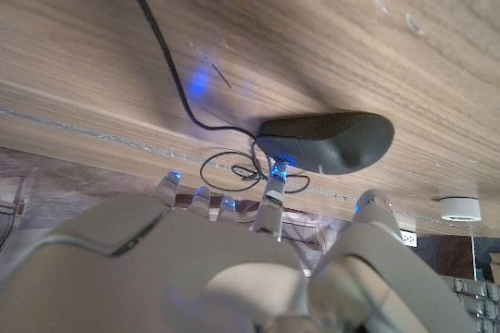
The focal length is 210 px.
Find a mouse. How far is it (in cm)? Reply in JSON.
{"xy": [329, 143], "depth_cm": 14.6}
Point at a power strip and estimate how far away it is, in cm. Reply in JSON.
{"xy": [409, 236], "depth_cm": 75.5}
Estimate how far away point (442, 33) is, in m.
0.086
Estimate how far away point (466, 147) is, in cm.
16.8
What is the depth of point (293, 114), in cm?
15.9
